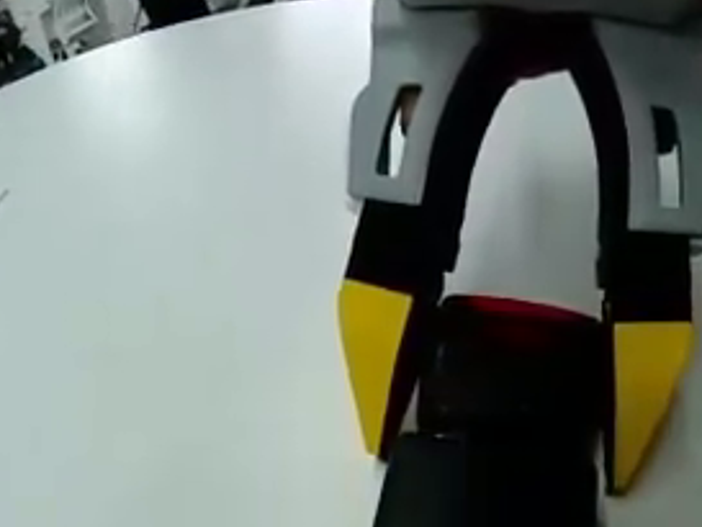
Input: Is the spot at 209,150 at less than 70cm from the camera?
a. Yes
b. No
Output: a
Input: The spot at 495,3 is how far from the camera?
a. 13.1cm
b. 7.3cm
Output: a
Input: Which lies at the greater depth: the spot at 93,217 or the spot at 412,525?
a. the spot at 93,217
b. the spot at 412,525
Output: a
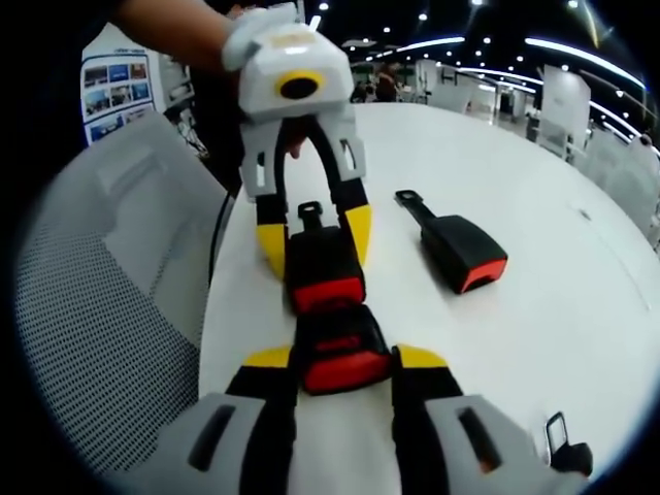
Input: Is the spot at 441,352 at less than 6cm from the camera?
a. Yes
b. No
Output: b
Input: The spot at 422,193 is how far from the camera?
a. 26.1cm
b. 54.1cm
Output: a
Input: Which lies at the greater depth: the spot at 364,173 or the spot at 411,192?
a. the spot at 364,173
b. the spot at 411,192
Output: b
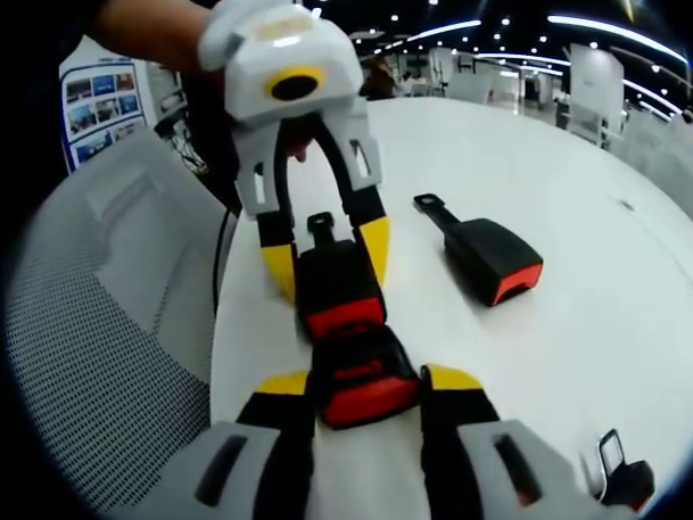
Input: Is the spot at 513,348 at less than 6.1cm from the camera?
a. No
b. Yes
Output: a
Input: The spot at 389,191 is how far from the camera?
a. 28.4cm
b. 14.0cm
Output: a
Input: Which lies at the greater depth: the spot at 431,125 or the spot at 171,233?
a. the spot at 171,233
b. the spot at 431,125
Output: b
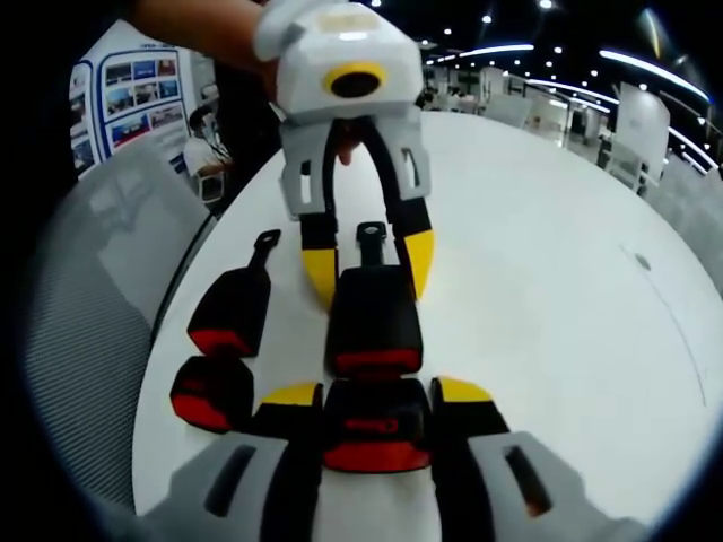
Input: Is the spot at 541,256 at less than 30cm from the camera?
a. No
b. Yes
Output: b
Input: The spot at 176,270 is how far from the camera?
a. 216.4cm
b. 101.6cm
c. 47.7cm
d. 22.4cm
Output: d
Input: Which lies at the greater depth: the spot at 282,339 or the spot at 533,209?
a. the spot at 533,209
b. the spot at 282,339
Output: a
